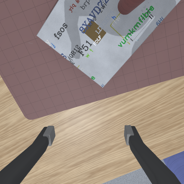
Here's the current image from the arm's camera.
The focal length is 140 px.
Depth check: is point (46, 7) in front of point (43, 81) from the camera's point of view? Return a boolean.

True

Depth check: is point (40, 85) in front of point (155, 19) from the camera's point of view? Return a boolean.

False

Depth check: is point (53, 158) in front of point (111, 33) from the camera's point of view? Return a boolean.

False

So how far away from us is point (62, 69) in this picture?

It's 268 millimetres away.

